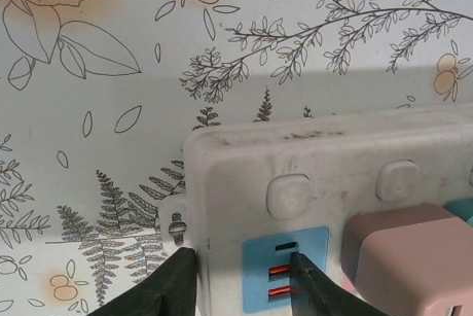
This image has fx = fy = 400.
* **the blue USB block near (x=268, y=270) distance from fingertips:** 1.1 cm
